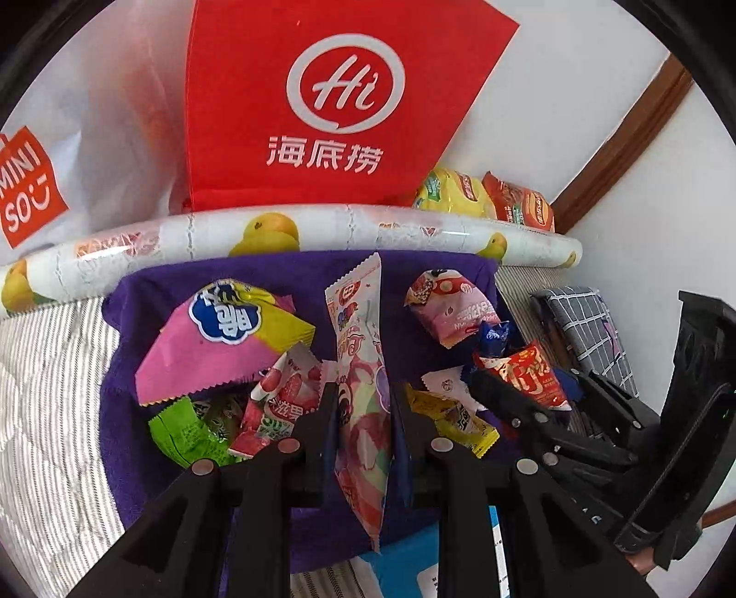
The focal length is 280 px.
<question>Camera distance of pixel (x=273, y=263) (millimeters)? Number only.</question>
<answer>199</answer>
<question>Camera distance of pixel (x=491, y=380) (millimeters)? Number only.</question>
<answer>135</answer>
<question>Camera distance of pixel (x=472, y=189) (millimeters)? Number only.</question>
<answer>343</answer>
<question>Camera distance of pixel (x=348, y=156) (millimeters)? Number only.</question>
<answer>205</answer>
<question>Camera distance of pixel (x=353, y=284) (millimeters)? Number only.</question>
<answer>130</answer>
<question>Camera distance of pixel (x=294, y=400) (millimeters)? Number only.</question>
<answer>151</answer>
